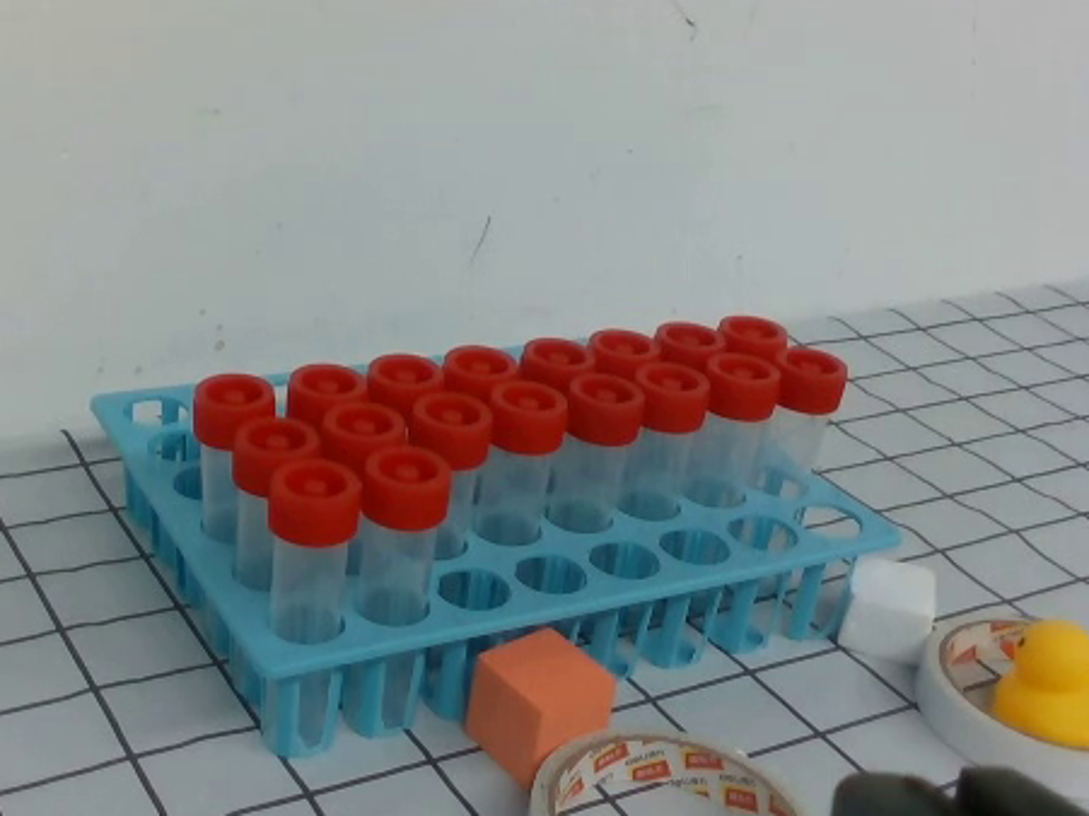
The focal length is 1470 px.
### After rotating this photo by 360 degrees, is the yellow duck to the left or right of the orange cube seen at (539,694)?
right

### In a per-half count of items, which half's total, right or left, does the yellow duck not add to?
left

